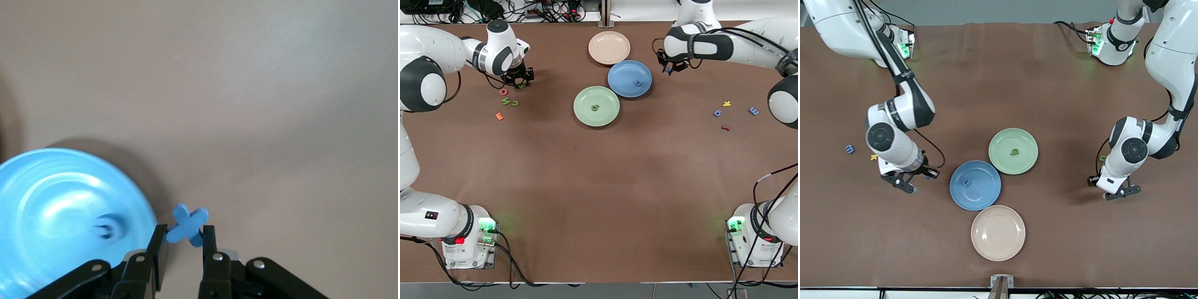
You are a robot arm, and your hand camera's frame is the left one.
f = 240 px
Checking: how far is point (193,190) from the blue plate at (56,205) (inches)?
6.0 in
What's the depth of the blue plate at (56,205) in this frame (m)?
0.263 m
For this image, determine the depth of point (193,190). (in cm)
25.4 cm
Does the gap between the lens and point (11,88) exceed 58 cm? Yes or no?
no
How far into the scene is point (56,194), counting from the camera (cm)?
26.1 cm
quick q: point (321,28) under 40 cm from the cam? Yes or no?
yes
